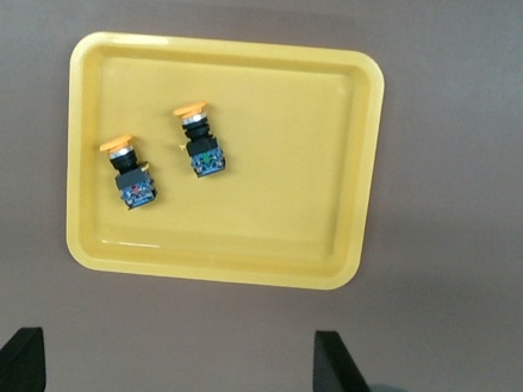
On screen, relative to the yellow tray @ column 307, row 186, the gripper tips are lower.
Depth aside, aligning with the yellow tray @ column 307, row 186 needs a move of 0.121 m to the right and 0.003 m up.
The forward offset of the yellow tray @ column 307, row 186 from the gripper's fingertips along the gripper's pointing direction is 0.370 m.
